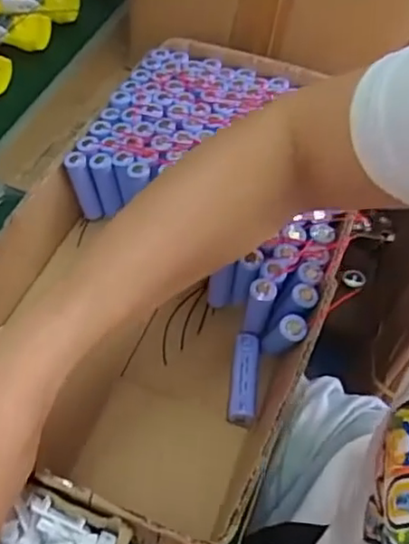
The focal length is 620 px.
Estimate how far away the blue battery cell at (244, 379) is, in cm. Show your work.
Endpoints: (248, 332), (239, 425)
Physical size ~ 6.8 cm
Size in pixels = sqrt((248 - 239)**2 + (425 - 332)**2) = 93 px
Depth = focal length * physical size / size in pixels = 620 * 6.8 / 93 = 45.3 cm
